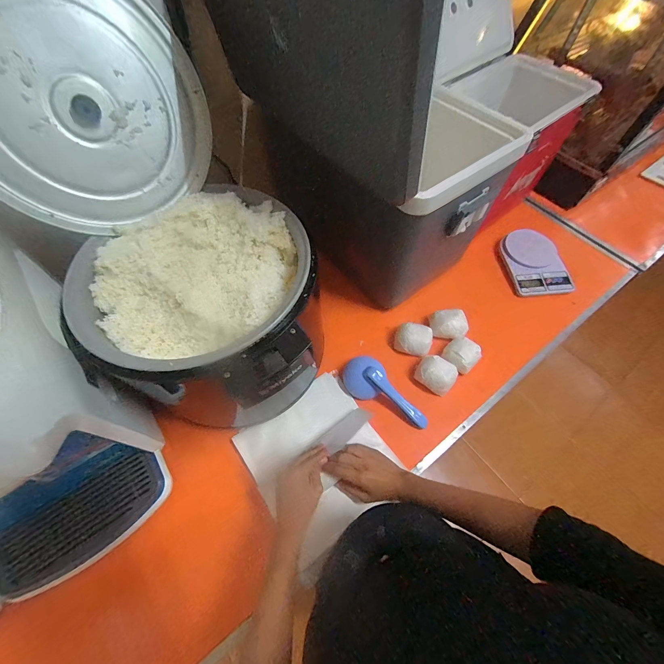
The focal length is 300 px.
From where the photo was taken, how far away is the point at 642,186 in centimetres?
107.0

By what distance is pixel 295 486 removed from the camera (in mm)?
496

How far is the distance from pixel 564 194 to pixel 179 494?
1.343 meters

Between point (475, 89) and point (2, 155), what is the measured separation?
1.182 meters

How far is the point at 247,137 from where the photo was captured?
0.756 meters

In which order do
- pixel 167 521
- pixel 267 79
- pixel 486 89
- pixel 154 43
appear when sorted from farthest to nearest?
pixel 486 89 > pixel 267 79 > pixel 167 521 > pixel 154 43

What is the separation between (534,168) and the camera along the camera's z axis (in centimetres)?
85.0

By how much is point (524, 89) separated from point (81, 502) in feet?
4.492

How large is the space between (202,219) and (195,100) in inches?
7.56

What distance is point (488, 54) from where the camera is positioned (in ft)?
2.744

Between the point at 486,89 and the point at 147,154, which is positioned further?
the point at 486,89

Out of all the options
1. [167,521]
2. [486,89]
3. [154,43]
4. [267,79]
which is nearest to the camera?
[154,43]

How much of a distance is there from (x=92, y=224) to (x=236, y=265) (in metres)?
0.231

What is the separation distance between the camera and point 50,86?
0.393 m

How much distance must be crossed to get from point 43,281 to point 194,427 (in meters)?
0.359

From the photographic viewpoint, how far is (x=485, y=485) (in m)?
1.481

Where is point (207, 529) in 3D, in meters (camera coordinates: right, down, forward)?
(-0.243, 0.385, 0.589)

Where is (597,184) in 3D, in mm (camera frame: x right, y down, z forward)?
(801, -443, 911)

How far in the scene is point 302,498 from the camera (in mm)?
490

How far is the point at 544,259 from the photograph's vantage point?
833mm

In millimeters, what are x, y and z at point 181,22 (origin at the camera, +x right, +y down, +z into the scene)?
(-229, -468, 459)

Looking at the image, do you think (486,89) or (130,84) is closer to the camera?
(130,84)

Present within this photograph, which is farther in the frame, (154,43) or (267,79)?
(267,79)
